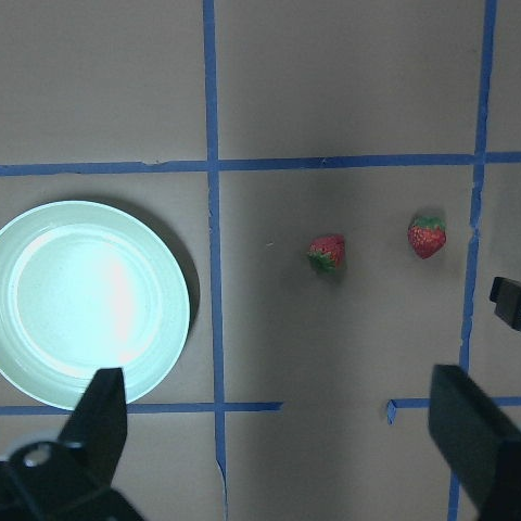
1. Should someone behind the camera, looking the same way, grab the strawberry @ (428,230) with their right or left hand to avoid reaching across their body?
Right
2. Judging by the camera image, is 'the gripper is not to the left of the strawberry @ (428,230)' false or true?
False
3. If I flick the plate @ (80,292) sideways toward whichever left-or-right border of the image is farthest, does it go left or right?
Right
